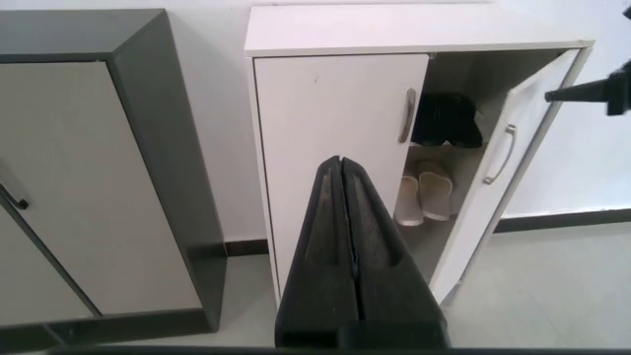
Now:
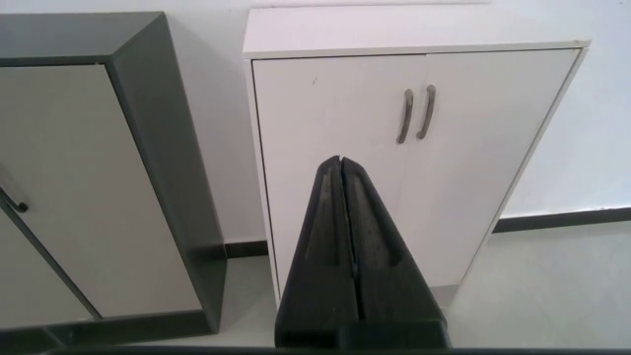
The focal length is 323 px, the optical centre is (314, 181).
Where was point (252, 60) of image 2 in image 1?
[254, 58]
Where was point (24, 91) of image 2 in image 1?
[24, 88]
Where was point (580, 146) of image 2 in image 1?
[581, 146]
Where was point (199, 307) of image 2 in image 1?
[199, 305]
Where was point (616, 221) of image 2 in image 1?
[617, 222]
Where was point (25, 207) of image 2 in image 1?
[25, 204]
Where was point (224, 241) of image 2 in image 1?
[224, 239]
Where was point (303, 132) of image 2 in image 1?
[304, 131]
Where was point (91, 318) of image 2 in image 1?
[91, 315]
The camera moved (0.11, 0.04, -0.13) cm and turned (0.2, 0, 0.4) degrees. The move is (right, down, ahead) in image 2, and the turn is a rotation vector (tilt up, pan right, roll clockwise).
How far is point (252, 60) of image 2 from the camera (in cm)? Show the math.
Same point in image 1: (254, 58)
Lens distortion: small
Corrected for the turn = (254, 58) rotated by (-0.2, 0, -0.4) degrees = (253, 60)
Disparity in x = 253 − 252 = 1 px, too small to triangulate
Estimated depth ≈ 41.2 cm
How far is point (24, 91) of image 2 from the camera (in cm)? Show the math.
Same point in image 1: (24, 88)
Lens distortion: small
Corrected for the turn = (24, 88) rotated by (-0.2, 0, -0.4) degrees = (24, 91)
Disparity in x = 24 − 24 = 0 px, too small to triangulate
Estimated depth ≈ 39.3 cm
